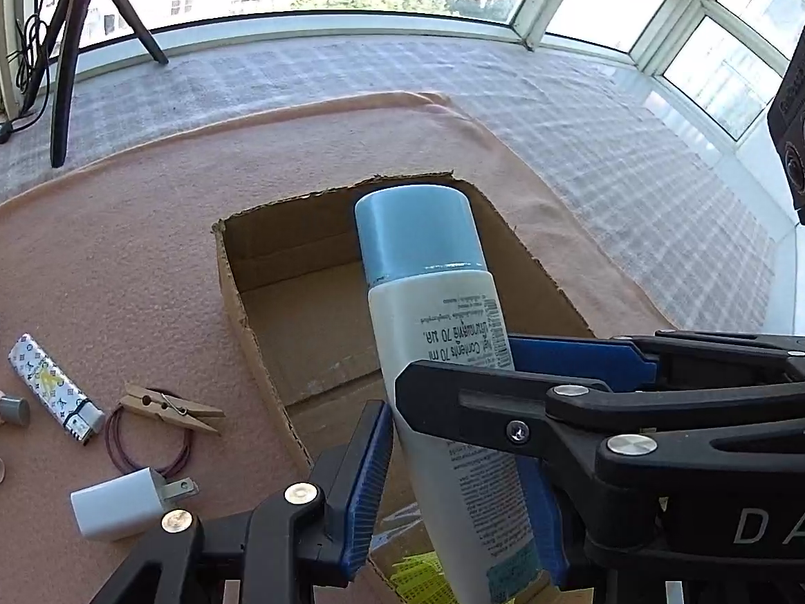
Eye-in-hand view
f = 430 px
How far does the blue lid at [413, 230] lie from the point of view of this shot?
1. 12 cm 2. 8 cm 3. 19 cm

1

Find the depth of the white charger at [129, 504].
1. 6 cm 2. 13 cm

2

Width across the blue lid at [413, 230], please.
1. 4 cm 2. 2 cm

1

